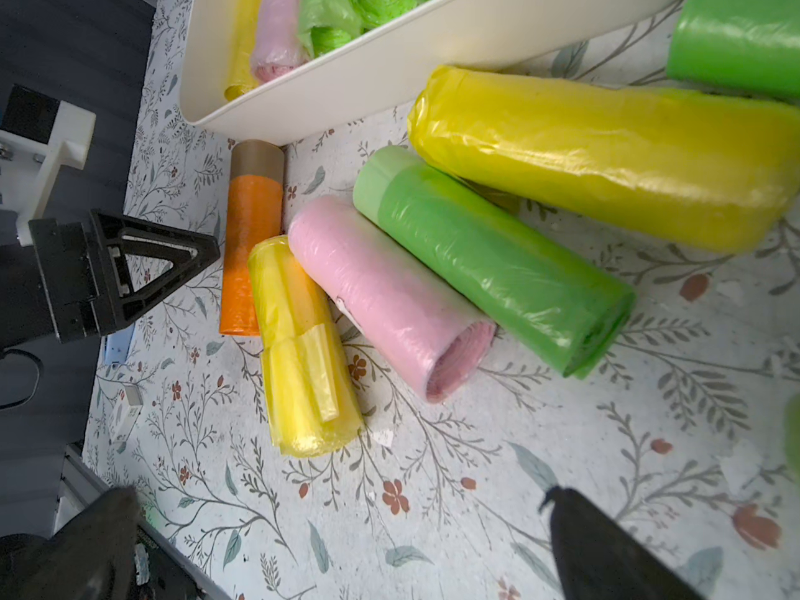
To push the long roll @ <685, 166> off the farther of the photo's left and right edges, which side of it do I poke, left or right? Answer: right
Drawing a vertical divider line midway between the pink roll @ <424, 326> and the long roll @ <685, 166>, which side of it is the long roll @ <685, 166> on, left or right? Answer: right
